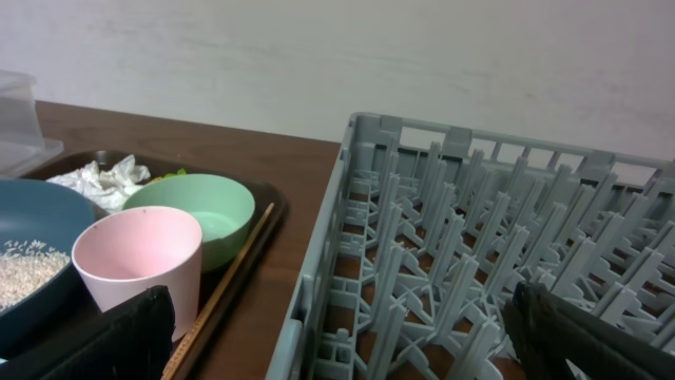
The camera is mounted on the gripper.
Is the mint green bowl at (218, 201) less than 0.6 m away from the gripper tips or not?
A. No B. Yes
B. Yes
What lateral offset separates the blue plate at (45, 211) from the gripper's fingertips?
A. left: 0.280 m B. right: 0.280 m
A. left: 0.280 m
how far do I still have to push forward to be even with the blue plate
A. 0.100 m B. 0.146 m C. 0.313 m D. 0.214 m
D. 0.214 m
